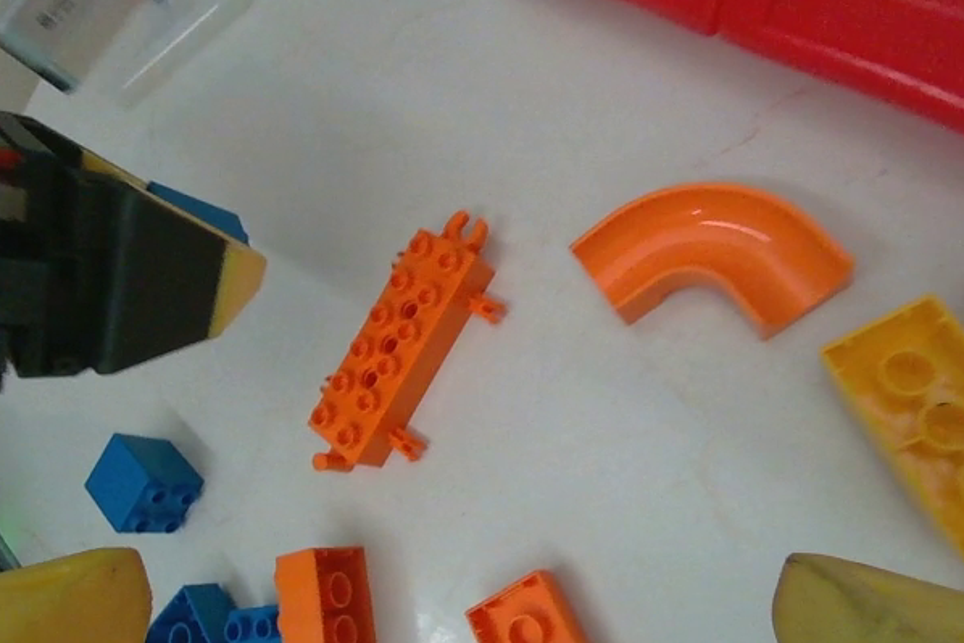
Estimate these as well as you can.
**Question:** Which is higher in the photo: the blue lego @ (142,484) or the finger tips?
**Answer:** In the photo, the blue lego @ (142,484) appears higher than the finger tips.

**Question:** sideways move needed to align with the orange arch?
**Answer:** The lateral offset of the orange arch from the gripper fingertips is 9.0 cm to the right.

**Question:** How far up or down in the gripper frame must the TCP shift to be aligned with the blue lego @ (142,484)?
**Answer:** The up/down move of the end effector in its own frame that lines it up with the blue lego @ (142,484) is 11.1 cm down.

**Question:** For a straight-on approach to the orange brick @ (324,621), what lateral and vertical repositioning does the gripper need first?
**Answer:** To point right at the orange brick @ (324,621), I need to shift 4.9 cm to the left and 11.6 cm down.

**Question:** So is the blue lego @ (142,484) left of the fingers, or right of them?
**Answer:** Relative to the end effector, the blue lego @ (142,484) falls on the left.

